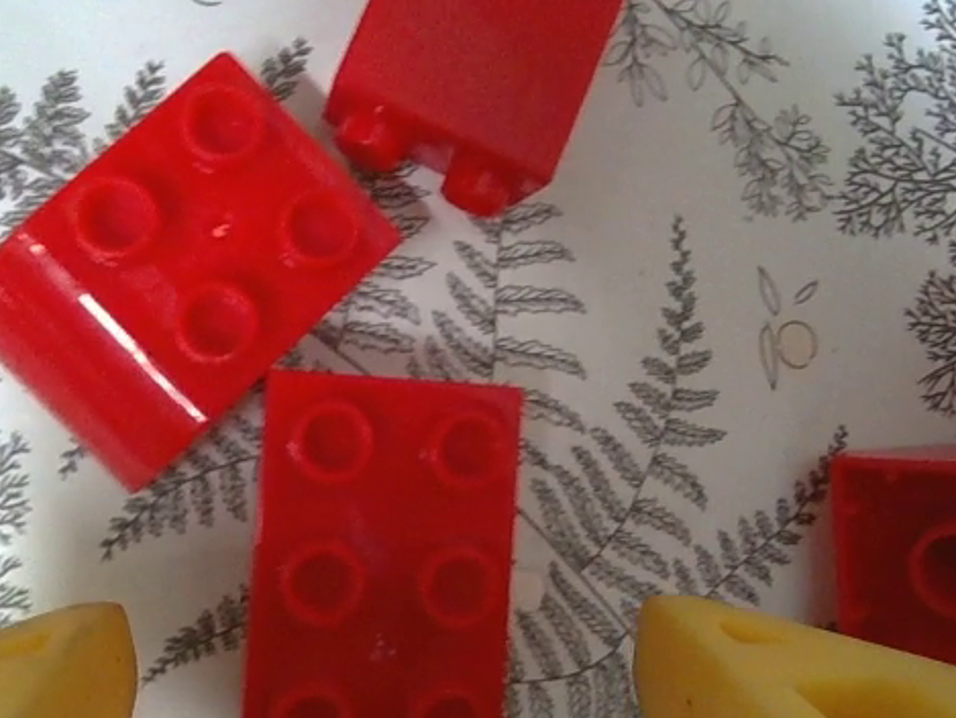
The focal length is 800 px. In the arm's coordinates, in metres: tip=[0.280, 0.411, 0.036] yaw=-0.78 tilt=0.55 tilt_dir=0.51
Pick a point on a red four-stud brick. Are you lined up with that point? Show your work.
Red four-stud brick: pixel (184, 266)
Where the gripper would land: (385, 635)
Error right in the picture ≈ -0.023 m
Error up in the picture ≈ 0.043 m
Picture right, in the arm's axes = (cos(yaw), sin(yaw)) = (cos(-0.78), sin(-0.78)) = (0.711, -0.703)
Picture up, in the arm's axes = (-sin(yaw), cos(yaw)) = (0.703, 0.711)
Move = error right × picture right + error up × picture up = -0.023 × (0.711, -0.703) + 0.043 × (0.703, 0.711) = (0.014, 0.047) m
Goal = tip + move = (0.280, 0.411) + (0.014, 0.047) = (0.294, 0.458) m
Length of the move = √(0.014² + 0.047²) = 0.049 m
Lined up (within 0.02 m)? 0.049 ≥ 0.02, so no
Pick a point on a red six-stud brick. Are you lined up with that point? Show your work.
Red six-stud brick: pixel (376, 574)
Where the gripper would land: (385, 635)
Error right in the picture ≈ -0.001 m
Error up in the picture ≈ 0.007 m
Picture right, in the arm's axes = (cos(yaw), sin(yaw)) = (cos(-0.78), sin(-0.78)) = (0.711, -0.703)
Picture up, in the arm's axes = (-sin(yaw), cos(yaw)) = (0.703, 0.711)
Move = error right × picture right + error up × picture up = -0.001 × (0.711, -0.703) + 0.007 × (0.703, 0.711) = (0.004, 0.006) m
Goal = tip + move = (0.280, 0.411) + (0.004, 0.006) = (0.284, 0.417) m
Length of the move = √(0.004² + 0.006²) = 0.007 m
Lined up (within 0.02 m)? 0.007 < 0.02, so yes
